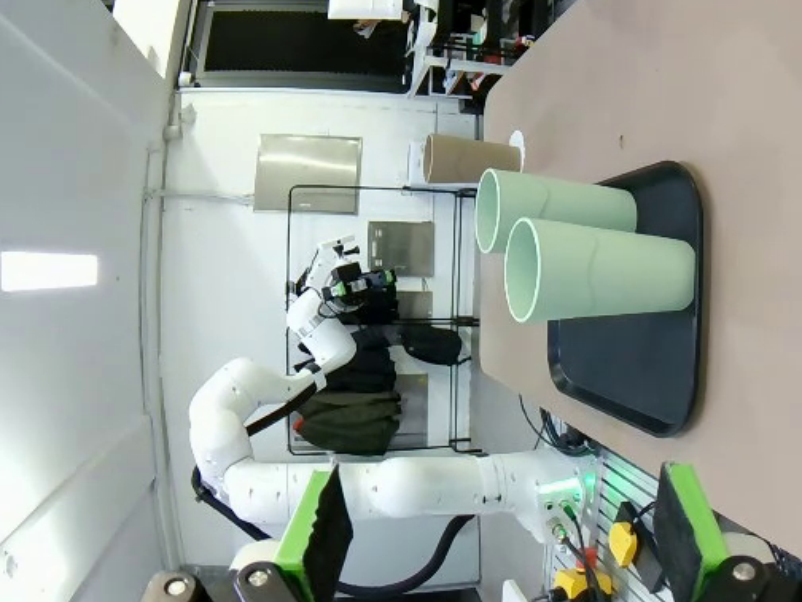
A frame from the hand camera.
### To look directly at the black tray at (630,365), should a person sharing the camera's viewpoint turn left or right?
right

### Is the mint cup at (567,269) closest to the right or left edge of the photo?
right

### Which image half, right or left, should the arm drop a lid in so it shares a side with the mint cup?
right

